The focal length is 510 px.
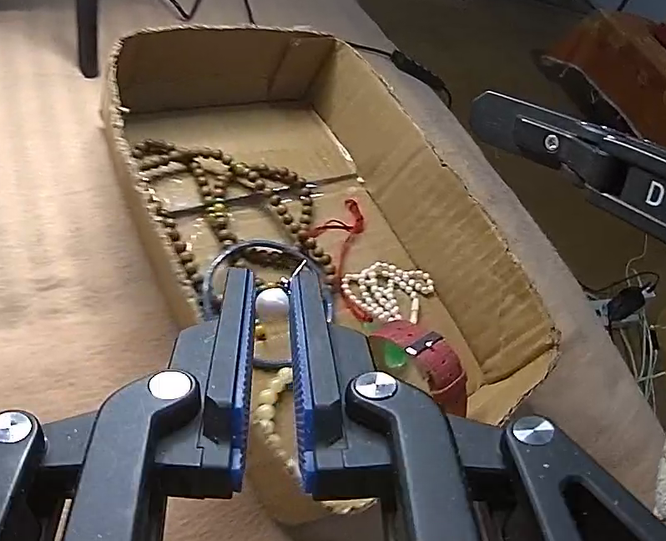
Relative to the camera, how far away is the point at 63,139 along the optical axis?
27.0cm

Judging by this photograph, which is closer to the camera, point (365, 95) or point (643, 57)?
point (365, 95)

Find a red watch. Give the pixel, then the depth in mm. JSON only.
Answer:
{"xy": [430, 359], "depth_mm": 221}

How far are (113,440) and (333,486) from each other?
0.033m

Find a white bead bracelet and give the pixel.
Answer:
(388, 284)

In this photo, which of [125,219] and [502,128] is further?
[125,219]

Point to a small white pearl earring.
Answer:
(273, 305)

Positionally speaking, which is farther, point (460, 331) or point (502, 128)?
point (460, 331)

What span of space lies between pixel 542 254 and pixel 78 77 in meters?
0.388

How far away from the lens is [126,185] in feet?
0.800

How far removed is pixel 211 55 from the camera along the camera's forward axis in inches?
11.52

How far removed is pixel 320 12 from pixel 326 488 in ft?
1.626

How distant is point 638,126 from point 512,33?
0.586 meters

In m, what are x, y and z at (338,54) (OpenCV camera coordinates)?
(0.006, -0.149, 0.336)

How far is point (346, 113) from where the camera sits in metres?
0.346

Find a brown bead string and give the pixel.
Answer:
[196,171]

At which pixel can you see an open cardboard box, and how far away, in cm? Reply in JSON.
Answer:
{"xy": [442, 171], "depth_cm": 30.6}

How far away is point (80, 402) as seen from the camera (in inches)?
8.08

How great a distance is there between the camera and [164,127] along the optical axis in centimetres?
29.9

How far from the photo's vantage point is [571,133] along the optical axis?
0.144 m

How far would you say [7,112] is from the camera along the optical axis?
26.0 cm

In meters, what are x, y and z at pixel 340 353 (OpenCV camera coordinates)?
(0.002, 0.016, 0.096)
